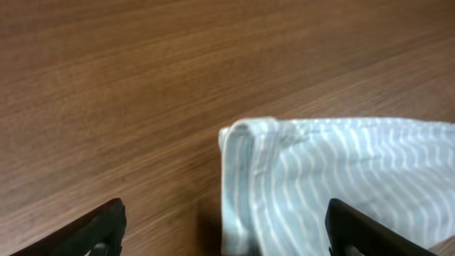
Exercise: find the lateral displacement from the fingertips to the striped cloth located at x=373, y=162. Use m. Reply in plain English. 0.119 m to the right to line up with the striped cloth located at x=373, y=162.
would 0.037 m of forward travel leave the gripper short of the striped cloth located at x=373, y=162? Yes.
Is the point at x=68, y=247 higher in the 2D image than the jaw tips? No.
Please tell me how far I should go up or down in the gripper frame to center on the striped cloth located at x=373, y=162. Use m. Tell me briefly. Move 0.034 m down.
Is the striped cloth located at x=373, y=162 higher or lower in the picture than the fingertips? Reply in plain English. The striped cloth located at x=373, y=162 is higher in the picture.
